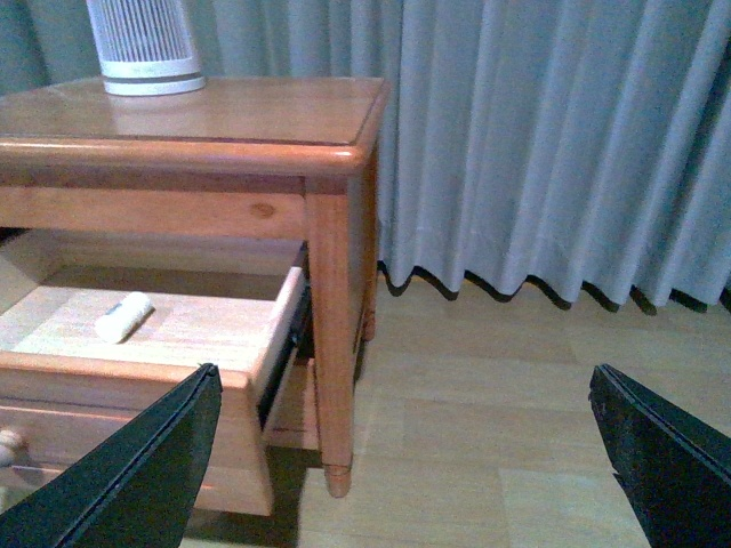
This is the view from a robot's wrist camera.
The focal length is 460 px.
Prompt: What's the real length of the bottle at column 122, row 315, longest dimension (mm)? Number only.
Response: 58

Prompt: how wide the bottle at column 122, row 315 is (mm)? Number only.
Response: 31

